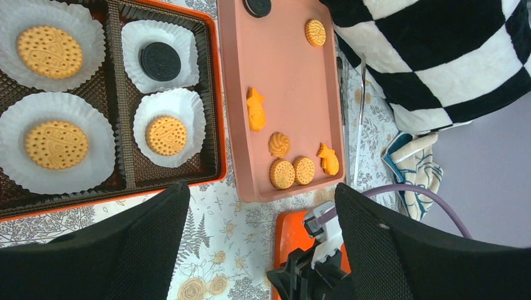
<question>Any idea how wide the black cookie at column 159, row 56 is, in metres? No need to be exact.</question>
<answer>0.05 metres</answer>
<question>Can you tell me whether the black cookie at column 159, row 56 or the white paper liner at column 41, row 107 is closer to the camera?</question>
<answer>the white paper liner</answer>
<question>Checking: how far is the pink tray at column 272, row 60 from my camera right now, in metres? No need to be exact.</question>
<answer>0.43 metres</answer>
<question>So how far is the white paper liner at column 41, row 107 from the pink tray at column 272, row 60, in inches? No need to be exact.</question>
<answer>12 inches</answer>
